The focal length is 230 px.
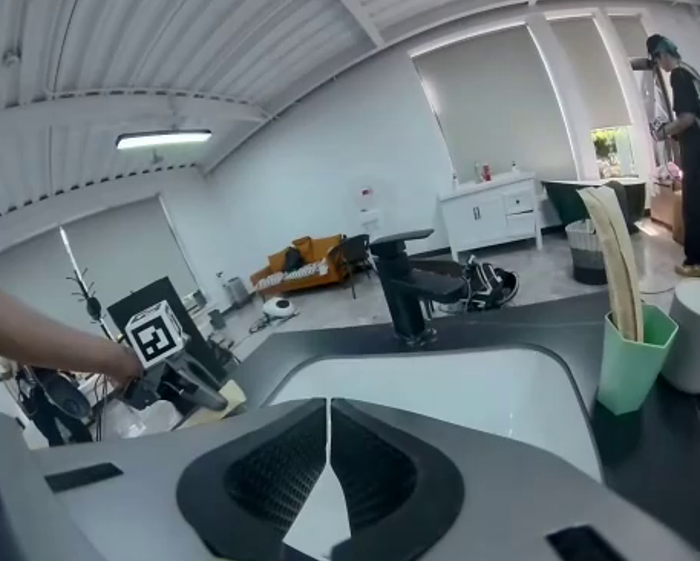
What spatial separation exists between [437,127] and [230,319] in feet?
13.101

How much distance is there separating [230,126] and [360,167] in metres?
2.135

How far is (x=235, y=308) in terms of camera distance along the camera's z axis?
393.7 cm

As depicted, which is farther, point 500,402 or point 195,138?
point 195,138

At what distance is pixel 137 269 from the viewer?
2.797 meters

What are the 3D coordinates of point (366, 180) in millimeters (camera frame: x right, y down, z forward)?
(229, -1315, 2906)

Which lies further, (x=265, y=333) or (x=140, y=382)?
(x=265, y=333)

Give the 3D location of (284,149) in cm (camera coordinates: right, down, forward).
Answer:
(-95.9, -196.0, 310.6)

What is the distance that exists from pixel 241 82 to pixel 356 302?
2901mm

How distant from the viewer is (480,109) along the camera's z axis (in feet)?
7.123

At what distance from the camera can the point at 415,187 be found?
274.0cm

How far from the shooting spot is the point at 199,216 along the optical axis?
12.147ft

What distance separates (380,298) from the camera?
2.433 meters

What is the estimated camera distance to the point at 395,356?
37.7 cm

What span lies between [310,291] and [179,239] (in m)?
2.479

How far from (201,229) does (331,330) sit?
428.7 cm

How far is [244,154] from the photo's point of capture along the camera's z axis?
3.357m

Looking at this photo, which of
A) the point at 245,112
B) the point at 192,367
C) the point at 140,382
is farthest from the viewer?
the point at 245,112

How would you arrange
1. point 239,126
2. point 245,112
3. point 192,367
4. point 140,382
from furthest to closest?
1. point 239,126
2. point 245,112
3. point 192,367
4. point 140,382

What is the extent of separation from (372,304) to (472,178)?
193.1cm

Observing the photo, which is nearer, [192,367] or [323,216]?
[192,367]

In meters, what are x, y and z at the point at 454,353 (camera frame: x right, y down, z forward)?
(0.162, 0.112, 0.336)

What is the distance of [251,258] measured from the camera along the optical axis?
413.3 cm
